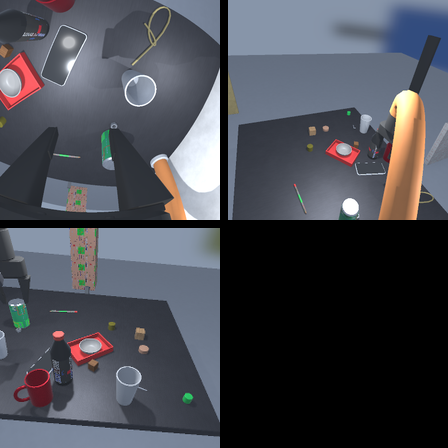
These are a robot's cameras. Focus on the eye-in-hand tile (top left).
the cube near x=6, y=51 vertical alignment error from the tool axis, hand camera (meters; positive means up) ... 0.091
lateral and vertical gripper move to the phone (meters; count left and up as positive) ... (0.062, 0.058)
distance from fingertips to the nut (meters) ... 0.270
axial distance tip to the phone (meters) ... 0.216
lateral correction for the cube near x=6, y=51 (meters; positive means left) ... 0.221
